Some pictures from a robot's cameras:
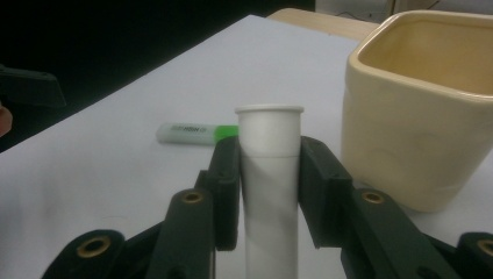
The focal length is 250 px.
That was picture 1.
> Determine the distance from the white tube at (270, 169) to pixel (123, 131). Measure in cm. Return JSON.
{"result_cm": 31}
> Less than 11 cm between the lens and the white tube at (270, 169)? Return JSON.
{"result": true}
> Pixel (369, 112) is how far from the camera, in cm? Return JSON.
{"result_cm": 16}
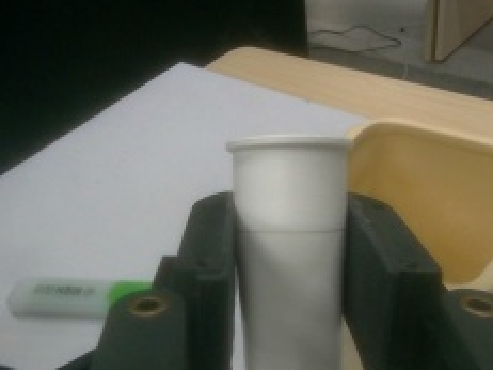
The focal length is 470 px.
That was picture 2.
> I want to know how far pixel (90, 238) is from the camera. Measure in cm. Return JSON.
{"result_cm": 36}
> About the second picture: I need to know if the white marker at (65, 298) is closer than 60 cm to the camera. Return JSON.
{"result": true}
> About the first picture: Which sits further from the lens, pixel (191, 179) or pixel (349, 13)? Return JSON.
{"result": "pixel (349, 13)"}
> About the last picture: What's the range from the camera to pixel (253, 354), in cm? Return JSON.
{"result_cm": 8}
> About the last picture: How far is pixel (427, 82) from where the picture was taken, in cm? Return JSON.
{"result_cm": 163}
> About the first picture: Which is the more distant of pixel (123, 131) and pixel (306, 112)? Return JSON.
{"result": "pixel (123, 131)"}
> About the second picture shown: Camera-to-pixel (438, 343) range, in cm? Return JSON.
{"result_cm": 7}
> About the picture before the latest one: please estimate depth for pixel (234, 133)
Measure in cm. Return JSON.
{"result_cm": 28}
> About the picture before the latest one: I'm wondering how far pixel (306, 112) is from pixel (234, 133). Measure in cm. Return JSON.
{"result_cm": 9}
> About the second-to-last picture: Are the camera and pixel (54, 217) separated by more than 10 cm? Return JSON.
{"result": true}
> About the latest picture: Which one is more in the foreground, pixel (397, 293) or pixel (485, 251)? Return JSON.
{"result": "pixel (397, 293)"}
